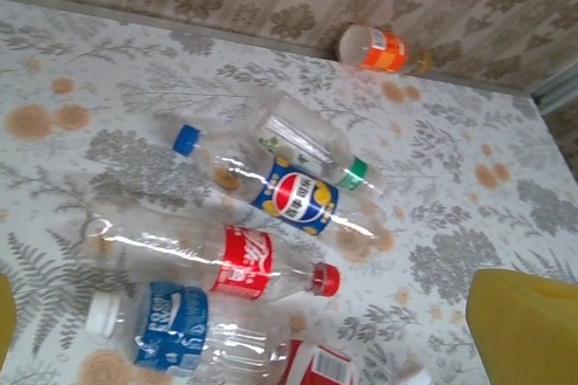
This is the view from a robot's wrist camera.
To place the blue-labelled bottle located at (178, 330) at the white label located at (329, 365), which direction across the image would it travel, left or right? right
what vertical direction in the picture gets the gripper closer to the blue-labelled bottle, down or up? down
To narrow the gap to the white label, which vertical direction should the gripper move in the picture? down
